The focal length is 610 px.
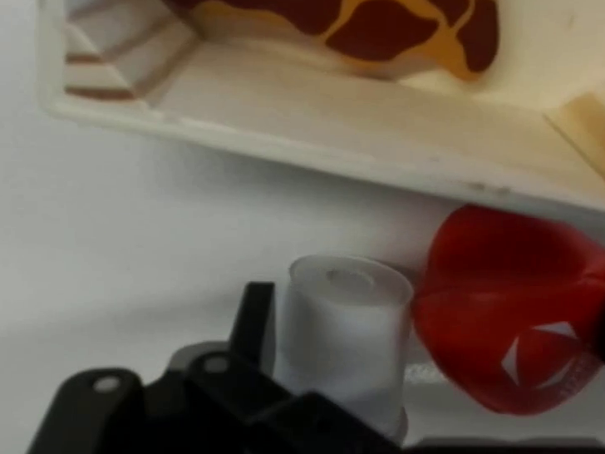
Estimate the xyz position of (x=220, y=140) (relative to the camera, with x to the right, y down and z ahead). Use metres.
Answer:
(-0.014, -0.015, 0.108)

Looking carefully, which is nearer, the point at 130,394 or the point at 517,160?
the point at 130,394

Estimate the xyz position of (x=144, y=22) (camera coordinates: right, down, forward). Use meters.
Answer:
(-0.032, -0.042, 0.127)

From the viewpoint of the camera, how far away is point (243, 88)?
5.02 inches

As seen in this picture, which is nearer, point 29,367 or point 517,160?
point 517,160

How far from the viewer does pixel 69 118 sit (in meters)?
0.11

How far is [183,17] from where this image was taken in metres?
0.15

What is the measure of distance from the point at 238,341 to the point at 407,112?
6.4 centimetres

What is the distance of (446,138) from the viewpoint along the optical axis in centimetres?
13.0

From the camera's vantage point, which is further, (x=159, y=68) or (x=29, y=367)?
(x=29, y=367)

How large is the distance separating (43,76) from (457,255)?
4.34 inches

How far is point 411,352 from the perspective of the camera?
0.674 feet

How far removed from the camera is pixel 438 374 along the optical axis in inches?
8.43

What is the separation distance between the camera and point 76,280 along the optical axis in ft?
0.64

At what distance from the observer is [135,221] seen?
184 mm

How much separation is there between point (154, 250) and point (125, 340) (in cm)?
3.8

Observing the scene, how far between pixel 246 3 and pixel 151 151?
0.05m

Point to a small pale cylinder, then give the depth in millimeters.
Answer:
(346, 333), 152 millimeters
